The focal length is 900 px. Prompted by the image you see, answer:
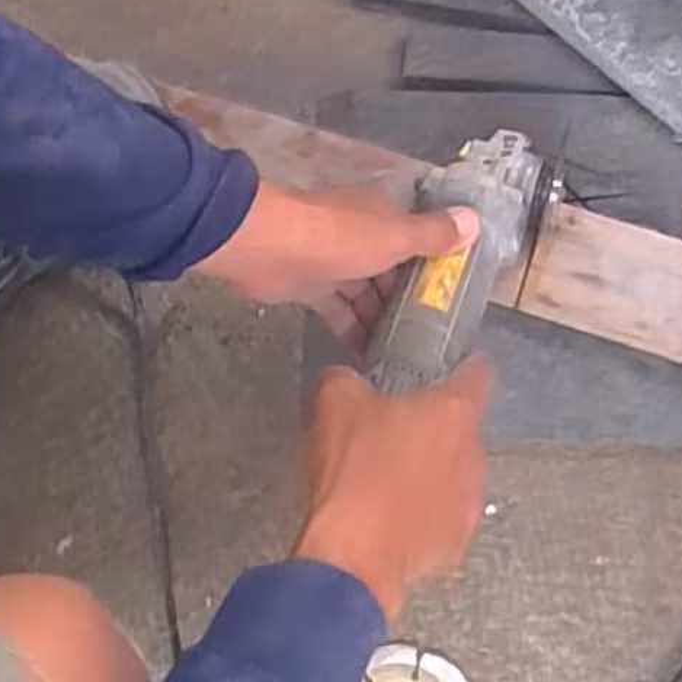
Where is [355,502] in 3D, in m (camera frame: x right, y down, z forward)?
(0.007, 0.071, 0.420)

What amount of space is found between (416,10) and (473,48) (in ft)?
0.193

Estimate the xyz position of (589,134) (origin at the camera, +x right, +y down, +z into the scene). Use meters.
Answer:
(0.187, -0.155, 0.654)

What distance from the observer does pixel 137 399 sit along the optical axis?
655 millimetres

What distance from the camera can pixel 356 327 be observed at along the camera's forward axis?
22.57 inches

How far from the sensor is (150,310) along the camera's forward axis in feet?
2.163

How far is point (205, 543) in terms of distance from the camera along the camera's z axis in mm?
638

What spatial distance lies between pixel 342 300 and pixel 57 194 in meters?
0.228

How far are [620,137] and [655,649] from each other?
13.84 inches

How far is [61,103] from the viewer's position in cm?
37.1

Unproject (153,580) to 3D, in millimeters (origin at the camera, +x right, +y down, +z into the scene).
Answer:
(-122, 155, 633)

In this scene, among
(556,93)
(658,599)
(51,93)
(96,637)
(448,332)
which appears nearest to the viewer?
(51,93)

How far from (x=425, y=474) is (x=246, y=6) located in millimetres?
449

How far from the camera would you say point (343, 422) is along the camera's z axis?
1.478 ft

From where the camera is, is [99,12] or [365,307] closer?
[365,307]

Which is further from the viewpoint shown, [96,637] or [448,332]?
[448,332]

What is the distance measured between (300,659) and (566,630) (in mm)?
293

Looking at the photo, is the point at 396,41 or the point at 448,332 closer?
the point at 448,332

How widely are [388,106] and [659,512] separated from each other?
349 millimetres

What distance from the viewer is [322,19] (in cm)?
70.6

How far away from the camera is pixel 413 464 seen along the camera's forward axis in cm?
44.1

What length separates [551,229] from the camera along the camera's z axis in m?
0.616

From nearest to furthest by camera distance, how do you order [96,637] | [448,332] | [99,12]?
[96,637] < [448,332] < [99,12]
